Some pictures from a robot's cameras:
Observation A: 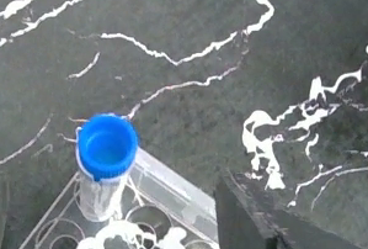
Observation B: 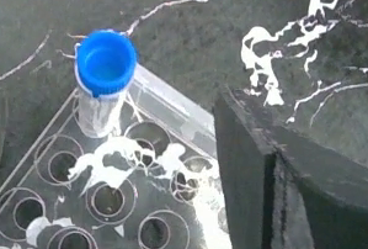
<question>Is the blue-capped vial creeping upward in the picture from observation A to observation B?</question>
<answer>yes</answer>
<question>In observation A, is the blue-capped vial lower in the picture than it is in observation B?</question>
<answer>yes</answer>
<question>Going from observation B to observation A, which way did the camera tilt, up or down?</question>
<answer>up</answer>
